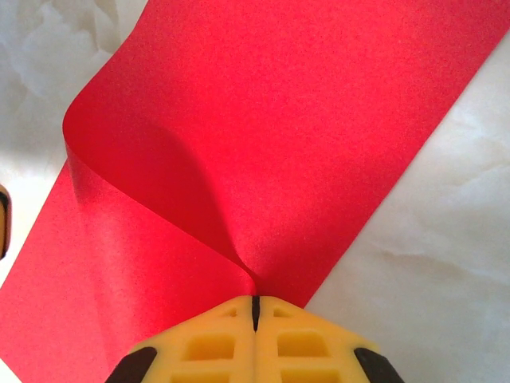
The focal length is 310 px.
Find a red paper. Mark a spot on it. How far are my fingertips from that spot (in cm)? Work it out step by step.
Where the fingertips would meet: at (257, 313), depth ~ 9.3 cm
Red paper: at (245, 132), depth ~ 9.3 cm
Ahead = object depth - fingertip depth = 9.3 - 9.3 = 0.0 cm
Right of the fingertips ~ -0.4 cm
Down from the fingertips ~ -5.4 cm
Straight-line distance = sqrt(ahead**2 + right**2 + down**2) = sqrt(0.0**2 + (-0.4)**2 + (-5.4)**2) = 5.4 cm
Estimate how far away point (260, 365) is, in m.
0.058
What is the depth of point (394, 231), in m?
0.085
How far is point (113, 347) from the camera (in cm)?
10.6
